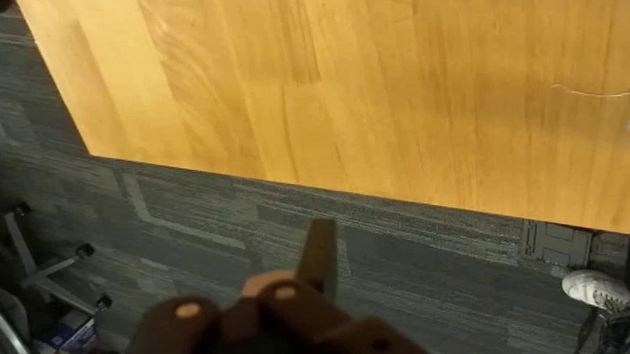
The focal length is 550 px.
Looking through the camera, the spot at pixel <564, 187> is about 34.3 centimeters away.
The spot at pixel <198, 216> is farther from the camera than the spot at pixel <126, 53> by 186.1 centimeters.
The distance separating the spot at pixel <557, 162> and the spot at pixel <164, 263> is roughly 256.1 centimeters.
